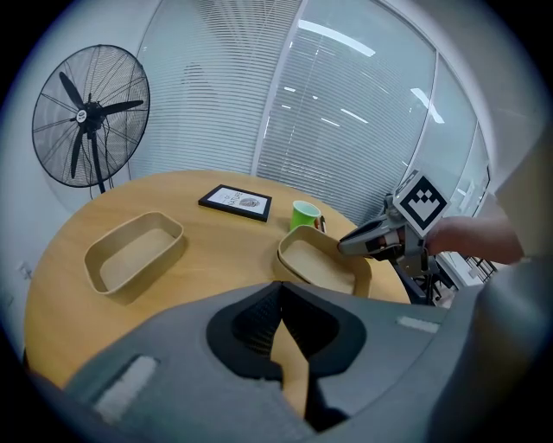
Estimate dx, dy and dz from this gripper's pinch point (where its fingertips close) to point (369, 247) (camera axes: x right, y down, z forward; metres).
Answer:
(0.139, -0.007, 0.075)

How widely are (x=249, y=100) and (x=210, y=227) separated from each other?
2.314ft

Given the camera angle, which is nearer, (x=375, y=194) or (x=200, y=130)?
(x=200, y=130)

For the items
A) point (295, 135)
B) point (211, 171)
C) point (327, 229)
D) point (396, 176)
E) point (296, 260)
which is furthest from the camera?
point (396, 176)

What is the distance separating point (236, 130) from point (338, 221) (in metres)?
0.709

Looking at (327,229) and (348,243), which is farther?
(327,229)

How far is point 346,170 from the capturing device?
0.763 metres

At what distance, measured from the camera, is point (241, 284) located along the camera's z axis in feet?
0.629

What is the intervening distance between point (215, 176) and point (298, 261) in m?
0.526

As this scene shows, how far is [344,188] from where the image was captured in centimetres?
82.5

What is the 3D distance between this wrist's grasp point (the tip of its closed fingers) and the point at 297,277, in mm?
84

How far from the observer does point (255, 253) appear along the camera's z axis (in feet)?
0.837

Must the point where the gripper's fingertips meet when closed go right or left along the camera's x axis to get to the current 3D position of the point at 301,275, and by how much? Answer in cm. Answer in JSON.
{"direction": "right", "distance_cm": 2.6}

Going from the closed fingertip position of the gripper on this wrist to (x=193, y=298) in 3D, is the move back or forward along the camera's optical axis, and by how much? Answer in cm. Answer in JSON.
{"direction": "forward", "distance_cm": 3.9}

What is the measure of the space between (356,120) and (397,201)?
75.3 centimetres

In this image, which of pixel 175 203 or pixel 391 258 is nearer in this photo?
pixel 391 258

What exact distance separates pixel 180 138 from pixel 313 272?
98.8 cm

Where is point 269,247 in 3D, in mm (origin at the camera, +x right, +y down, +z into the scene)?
(-20, 64, 277)

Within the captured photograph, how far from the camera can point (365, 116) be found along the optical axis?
0.575m

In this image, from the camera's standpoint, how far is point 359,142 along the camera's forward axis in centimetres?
66.3

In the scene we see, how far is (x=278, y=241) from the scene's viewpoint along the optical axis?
0.995ft

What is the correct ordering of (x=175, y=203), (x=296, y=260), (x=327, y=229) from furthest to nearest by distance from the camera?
1. (x=327, y=229)
2. (x=175, y=203)
3. (x=296, y=260)

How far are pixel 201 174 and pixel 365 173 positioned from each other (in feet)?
3.177

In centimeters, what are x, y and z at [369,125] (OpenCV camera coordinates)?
(55.5, -56.7, 60.3)

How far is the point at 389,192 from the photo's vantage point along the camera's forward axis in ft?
2.716

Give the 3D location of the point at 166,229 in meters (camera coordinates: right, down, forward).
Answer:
(-0.221, 0.022, 0.211)

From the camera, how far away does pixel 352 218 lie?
37.48 inches
